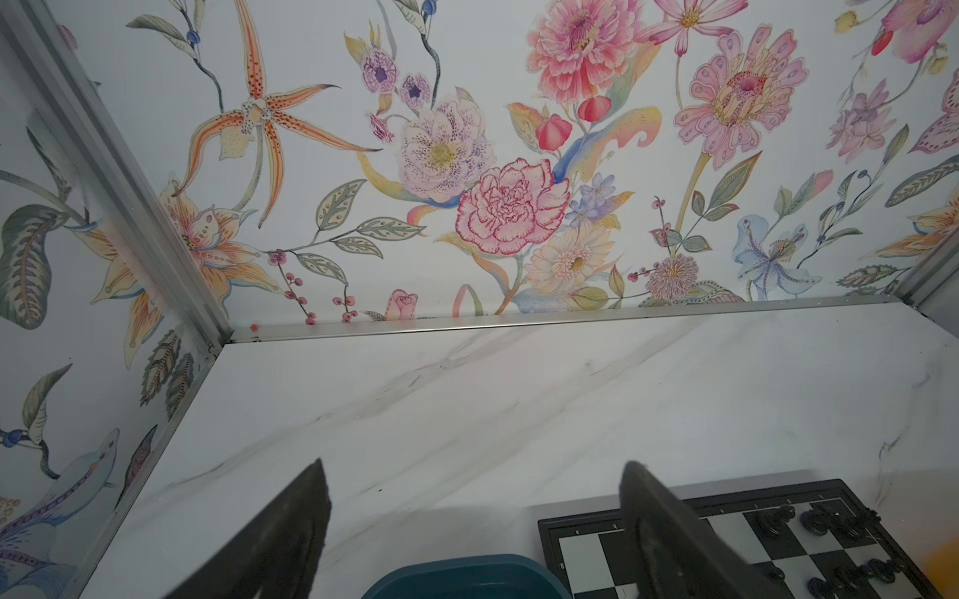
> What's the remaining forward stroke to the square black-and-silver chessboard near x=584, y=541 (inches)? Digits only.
4.3
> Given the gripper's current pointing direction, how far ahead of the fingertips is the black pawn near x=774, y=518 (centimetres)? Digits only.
12.1
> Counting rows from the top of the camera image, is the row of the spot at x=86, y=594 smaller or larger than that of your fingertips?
Larger.
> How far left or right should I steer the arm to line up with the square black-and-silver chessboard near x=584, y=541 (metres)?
right by 0.099
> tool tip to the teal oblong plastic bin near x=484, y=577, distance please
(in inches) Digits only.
8.7
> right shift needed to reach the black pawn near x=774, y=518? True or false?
True.
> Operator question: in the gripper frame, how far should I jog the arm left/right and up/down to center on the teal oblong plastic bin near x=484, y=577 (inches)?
right by 0.4 and down by 8.2
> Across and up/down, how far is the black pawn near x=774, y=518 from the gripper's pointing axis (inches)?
right by 10.8 and down by 8.7
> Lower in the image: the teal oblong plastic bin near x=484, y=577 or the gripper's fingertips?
The teal oblong plastic bin near x=484, y=577.
